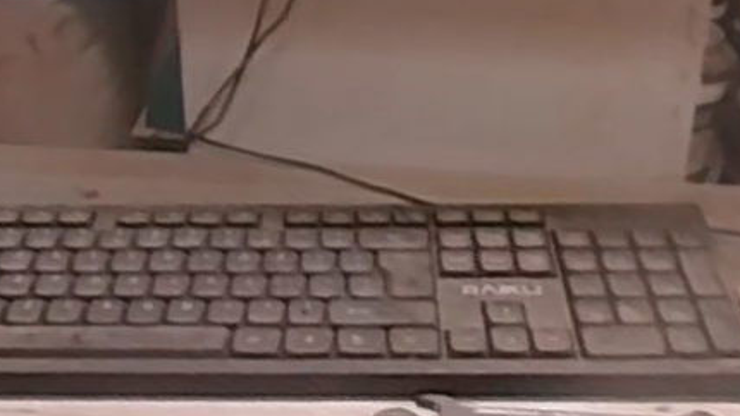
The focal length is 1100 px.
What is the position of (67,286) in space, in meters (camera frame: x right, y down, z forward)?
(-0.146, 0.038, 0.528)

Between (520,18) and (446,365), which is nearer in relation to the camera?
(446,365)

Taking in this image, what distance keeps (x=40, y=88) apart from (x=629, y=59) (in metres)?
1.732

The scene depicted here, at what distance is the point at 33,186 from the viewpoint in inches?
25.86

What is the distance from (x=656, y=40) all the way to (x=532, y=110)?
0.258 ft

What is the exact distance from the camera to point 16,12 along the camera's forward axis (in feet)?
6.915

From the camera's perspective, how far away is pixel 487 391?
0.488m

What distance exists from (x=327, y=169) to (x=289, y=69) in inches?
2.60

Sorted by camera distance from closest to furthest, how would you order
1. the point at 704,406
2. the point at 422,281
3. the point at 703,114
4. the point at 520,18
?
the point at 704,406, the point at 422,281, the point at 520,18, the point at 703,114

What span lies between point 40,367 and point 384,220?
185mm

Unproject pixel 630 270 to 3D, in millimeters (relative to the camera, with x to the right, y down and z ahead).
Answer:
(126, 30, 538)

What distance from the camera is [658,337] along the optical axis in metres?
0.500

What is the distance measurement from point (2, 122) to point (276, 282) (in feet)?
5.878

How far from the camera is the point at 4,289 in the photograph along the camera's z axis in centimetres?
52.4

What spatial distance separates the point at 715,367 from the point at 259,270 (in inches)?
8.44

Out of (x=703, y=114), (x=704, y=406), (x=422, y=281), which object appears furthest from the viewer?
(x=703, y=114)

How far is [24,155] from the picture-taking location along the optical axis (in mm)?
673

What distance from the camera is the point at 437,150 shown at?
2.142 feet

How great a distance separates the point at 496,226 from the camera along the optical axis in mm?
567

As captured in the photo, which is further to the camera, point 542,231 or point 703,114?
point 703,114

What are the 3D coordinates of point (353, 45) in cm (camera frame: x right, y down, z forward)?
(-0.9, -9.4, 63.3)

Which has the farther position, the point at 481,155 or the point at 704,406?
the point at 481,155

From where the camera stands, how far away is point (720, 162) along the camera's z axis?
6.644 feet
